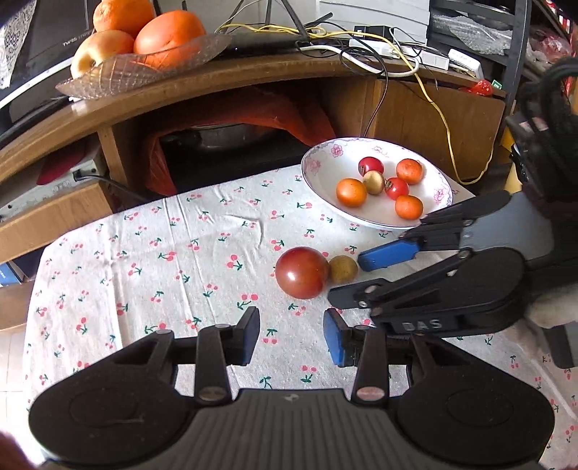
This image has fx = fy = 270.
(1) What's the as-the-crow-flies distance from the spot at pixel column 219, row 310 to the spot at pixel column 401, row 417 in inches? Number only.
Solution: 7.0
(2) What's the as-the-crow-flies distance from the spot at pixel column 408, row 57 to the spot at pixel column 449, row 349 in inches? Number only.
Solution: 22.7
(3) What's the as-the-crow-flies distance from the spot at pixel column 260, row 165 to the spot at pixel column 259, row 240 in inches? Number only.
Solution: 8.3
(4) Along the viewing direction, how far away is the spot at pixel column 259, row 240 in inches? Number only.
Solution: 10.3
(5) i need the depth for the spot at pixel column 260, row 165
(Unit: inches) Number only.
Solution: 16.8
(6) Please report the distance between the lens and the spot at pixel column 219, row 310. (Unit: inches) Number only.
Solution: 8.1
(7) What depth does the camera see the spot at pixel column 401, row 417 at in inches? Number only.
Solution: 1.9
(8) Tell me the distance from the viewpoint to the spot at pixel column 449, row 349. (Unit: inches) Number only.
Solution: 3.0
